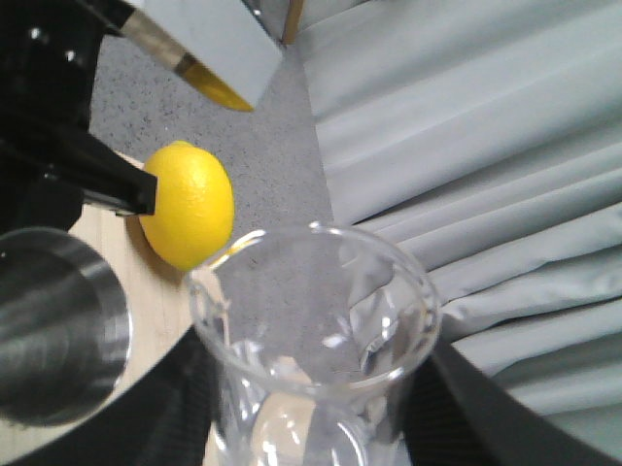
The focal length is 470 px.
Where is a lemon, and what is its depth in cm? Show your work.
Location: (189, 227)
Edges: (183, 269), (192, 146)
Size in pixels = sqrt((192 - 183)^2 + (269 - 146)^2) = 123 px
True size: about 8.3 cm
Distance = focal length * true size / size in pixels = 470 * 8.3 / 123 = 31.7 cm
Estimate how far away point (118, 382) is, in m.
0.130
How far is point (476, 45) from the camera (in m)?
0.705
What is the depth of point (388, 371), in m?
0.081
